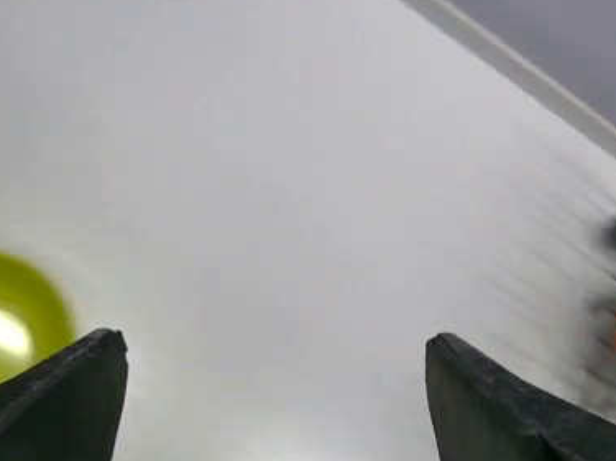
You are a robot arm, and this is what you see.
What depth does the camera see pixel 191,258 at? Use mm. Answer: 456
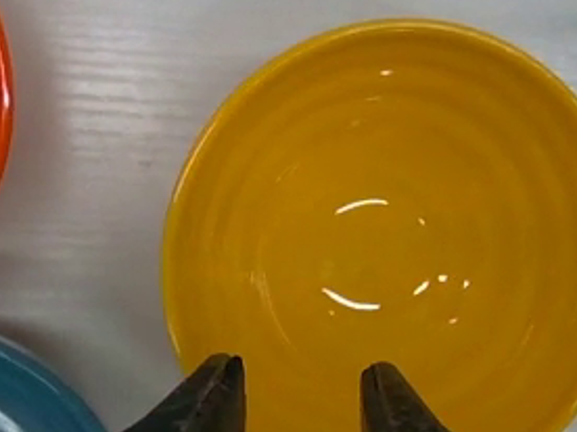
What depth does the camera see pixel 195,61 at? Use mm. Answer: 247
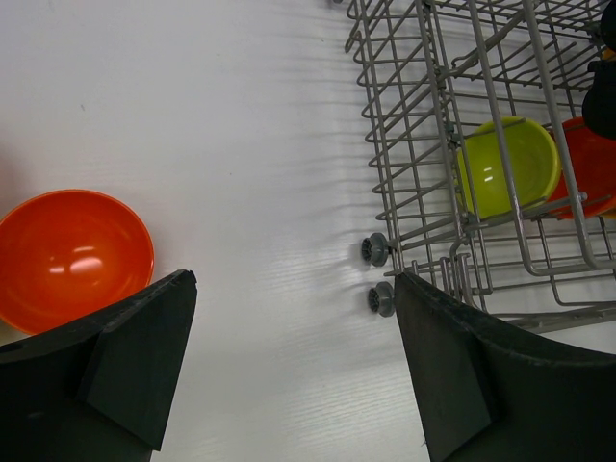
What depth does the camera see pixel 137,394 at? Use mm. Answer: 99
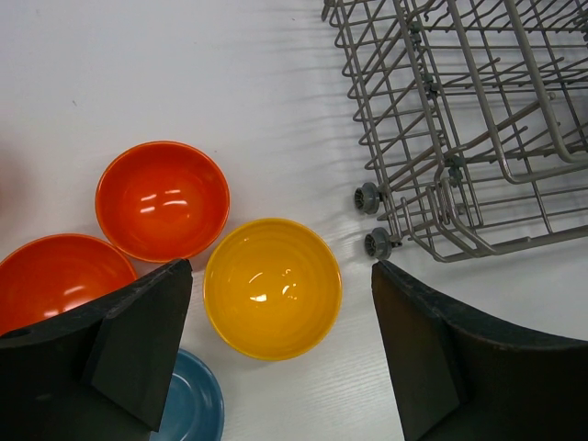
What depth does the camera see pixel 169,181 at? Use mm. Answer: 336
